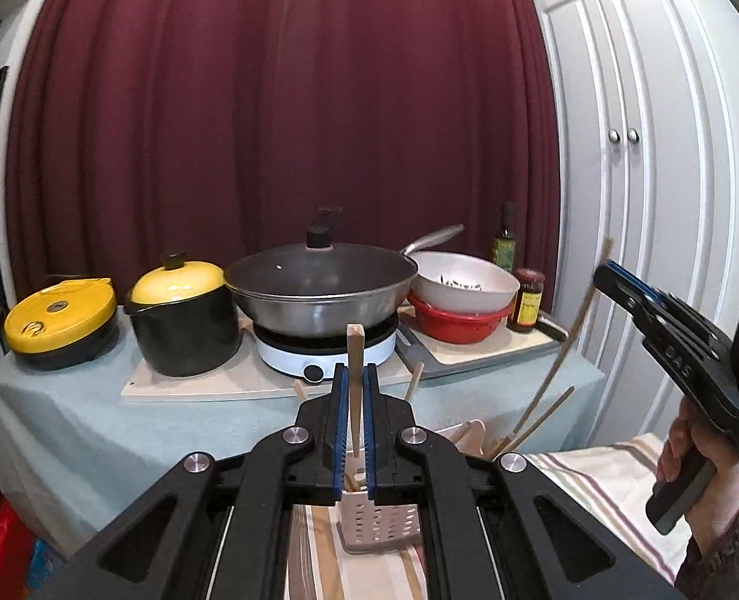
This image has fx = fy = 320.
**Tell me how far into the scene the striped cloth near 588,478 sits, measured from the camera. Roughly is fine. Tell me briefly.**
The camera is separated from the striped cloth near 588,478 by 0.38 m.

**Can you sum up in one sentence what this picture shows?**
My gripper is holding a wooden stick above a perforated basket, with pots, bowls and bottles on a cloth-covered table behind it, and a hand holding another black gripper on the right.

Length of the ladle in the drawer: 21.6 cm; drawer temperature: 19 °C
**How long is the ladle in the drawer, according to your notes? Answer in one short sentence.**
The ladle in the drawer is 21.6 cm long.

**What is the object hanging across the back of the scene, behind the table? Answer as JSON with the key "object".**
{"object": "curtain"}

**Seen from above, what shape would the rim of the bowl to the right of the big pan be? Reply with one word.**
Round

